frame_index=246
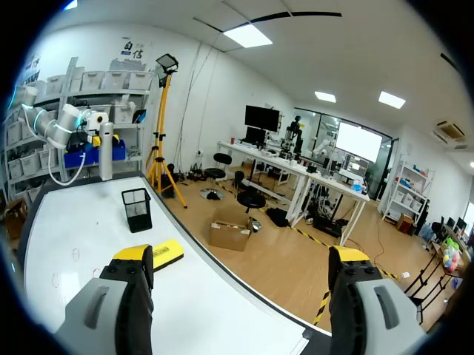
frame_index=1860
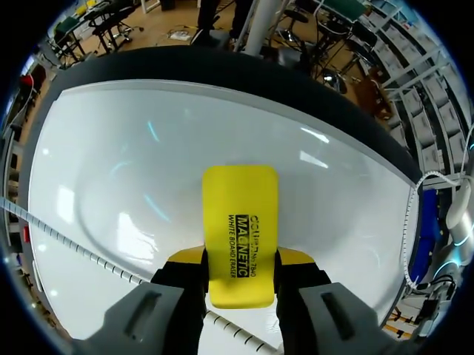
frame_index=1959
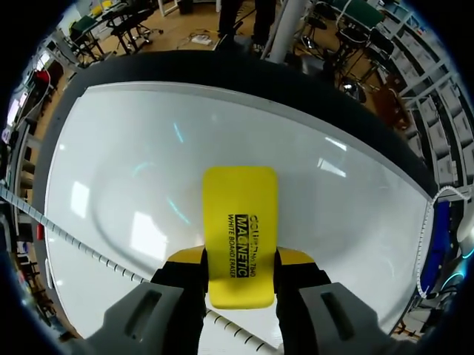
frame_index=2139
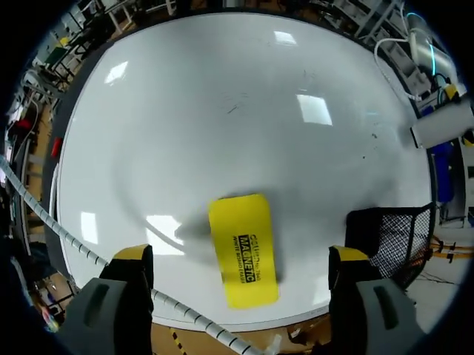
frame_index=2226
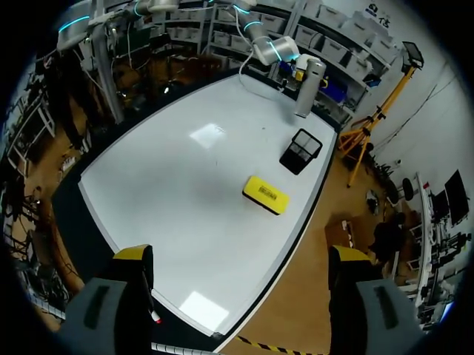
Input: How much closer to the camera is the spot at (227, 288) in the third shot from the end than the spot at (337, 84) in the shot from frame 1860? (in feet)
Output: 3.5 feet
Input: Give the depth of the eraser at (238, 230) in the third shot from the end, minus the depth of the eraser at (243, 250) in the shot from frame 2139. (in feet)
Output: -0.1 feet
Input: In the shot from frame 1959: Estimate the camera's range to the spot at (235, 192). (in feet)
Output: ~0.3 feet
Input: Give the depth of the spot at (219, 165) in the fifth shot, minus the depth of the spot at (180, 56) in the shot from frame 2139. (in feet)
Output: 0.8 feet
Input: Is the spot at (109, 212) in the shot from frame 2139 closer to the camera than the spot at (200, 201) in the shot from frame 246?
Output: Yes
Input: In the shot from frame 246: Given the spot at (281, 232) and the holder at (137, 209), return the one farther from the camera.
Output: The spot at (281, 232)
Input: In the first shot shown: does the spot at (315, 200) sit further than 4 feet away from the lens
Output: Yes
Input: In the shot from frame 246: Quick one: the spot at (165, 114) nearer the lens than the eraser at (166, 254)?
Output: No
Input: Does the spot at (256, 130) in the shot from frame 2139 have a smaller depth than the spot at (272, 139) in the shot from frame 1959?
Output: No
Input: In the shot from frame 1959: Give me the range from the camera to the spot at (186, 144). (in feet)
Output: ~0.4 feet
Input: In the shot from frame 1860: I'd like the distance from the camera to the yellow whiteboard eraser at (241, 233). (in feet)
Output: ~0.3 feet
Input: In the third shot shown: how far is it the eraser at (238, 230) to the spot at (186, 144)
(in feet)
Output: ~0.3 feet
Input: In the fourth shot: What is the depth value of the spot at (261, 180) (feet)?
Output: ~0.5 feet
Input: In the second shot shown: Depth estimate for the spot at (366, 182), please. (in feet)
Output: ~0.5 feet
